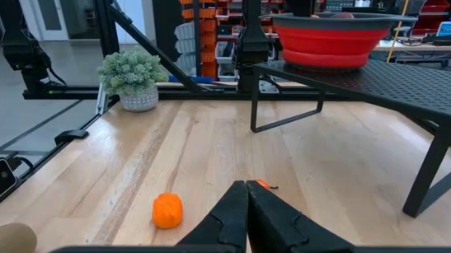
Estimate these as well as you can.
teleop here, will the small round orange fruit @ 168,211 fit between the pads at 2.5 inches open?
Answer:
yes
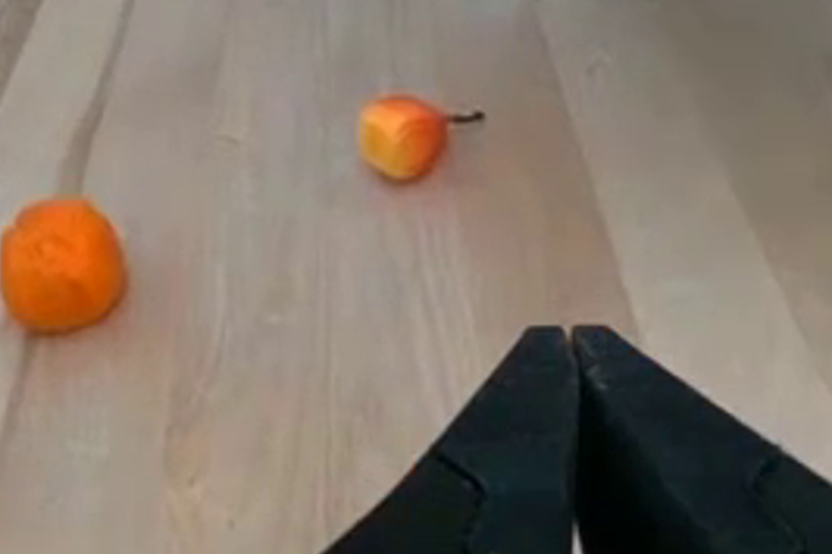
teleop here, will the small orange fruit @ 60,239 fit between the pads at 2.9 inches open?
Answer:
yes
